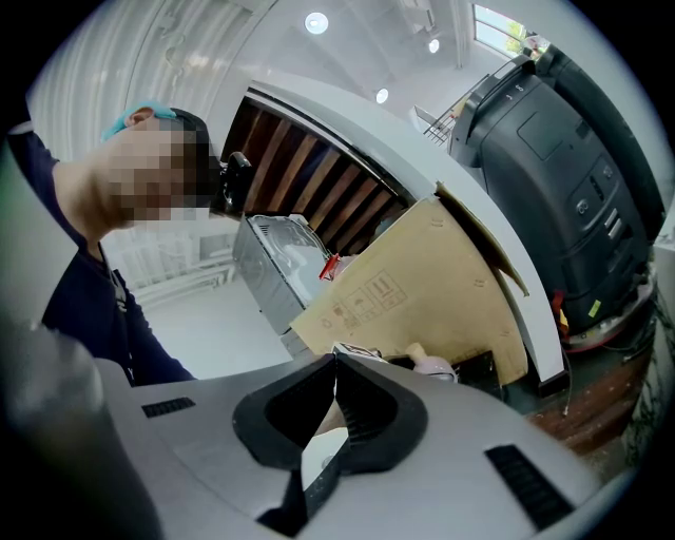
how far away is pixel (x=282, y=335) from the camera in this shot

110.3 centimeters

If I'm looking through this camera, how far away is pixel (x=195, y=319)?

182.3 centimeters

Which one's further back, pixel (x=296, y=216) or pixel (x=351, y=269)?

Pixel (x=296, y=216)

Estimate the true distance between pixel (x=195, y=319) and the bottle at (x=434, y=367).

278.8 centimeters

